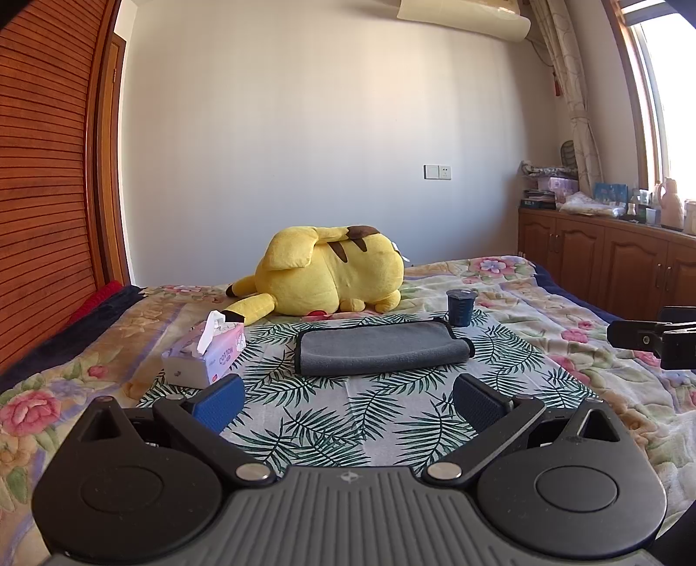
depth from camera for the dark blue cup at pixel (460, 307)
In inches, please. A rough figure will do.

25 in from the camera.

What's the range from the camera to the tissue box at pixel (207, 358), in inches? A rough figure will do.

It's 17 in away.

How far is the leaf-print cloth at pixel (348, 413) from me, looking through this camera, in inches? A rough figure will do.

Estimated at 16 in.

depth from camera for the grey towel at pixel (383, 350)
In inches, please. A rough figure will do.

21 in from the camera.

Which is closer to the camera if you compare the spot at (469, 358) and the yellow plush toy at pixel (330, 276)?

Going with the spot at (469, 358).

distance camera the spot at (327, 420)
In inches, please. A rough figure will do.

The camera is 15 in from the spot at (327, 420).

For this image, determine the depth of the spot at (419, 180). In inches, please. A rough figure will do.

The spot at (419, 180) sits about 69 in away.

